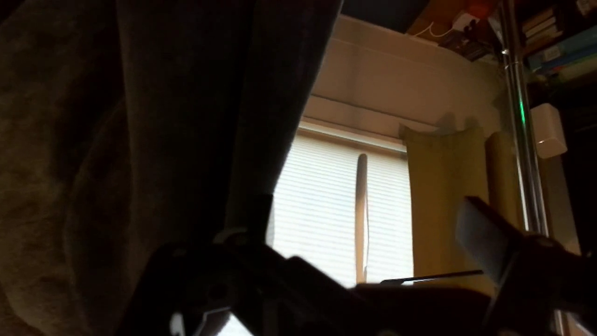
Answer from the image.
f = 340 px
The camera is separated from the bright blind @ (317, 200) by 1.24 meters.
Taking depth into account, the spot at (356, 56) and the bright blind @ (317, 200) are 0.78 meters apart.
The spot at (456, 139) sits 1.38 meters from the camera.
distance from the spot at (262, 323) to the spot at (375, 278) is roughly 1.16 meters
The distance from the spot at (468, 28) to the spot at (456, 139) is 0.67 meters.
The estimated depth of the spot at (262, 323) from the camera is 0.10 meters.
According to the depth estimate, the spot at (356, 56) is 1.61 meters from the camera.
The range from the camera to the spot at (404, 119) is 1.53 meters.
